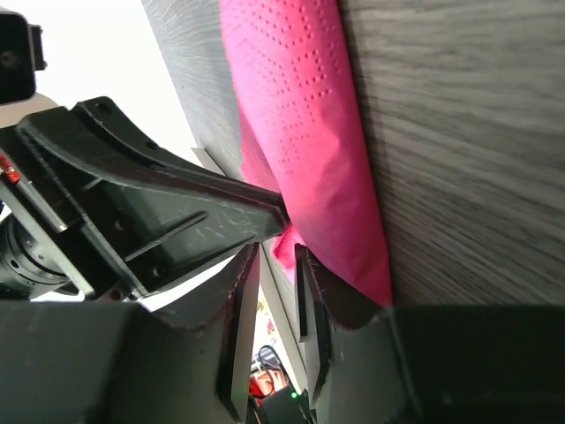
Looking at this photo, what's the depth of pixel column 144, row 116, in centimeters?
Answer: 54.4 centimeters
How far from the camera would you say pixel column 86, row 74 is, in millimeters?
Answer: 494 millimeters
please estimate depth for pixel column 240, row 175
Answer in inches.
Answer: 10.9 inches
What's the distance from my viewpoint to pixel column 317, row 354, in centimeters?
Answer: 7.7 centimeters
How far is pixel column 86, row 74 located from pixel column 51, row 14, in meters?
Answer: 0.078 meters
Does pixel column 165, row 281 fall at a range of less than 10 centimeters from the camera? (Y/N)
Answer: N
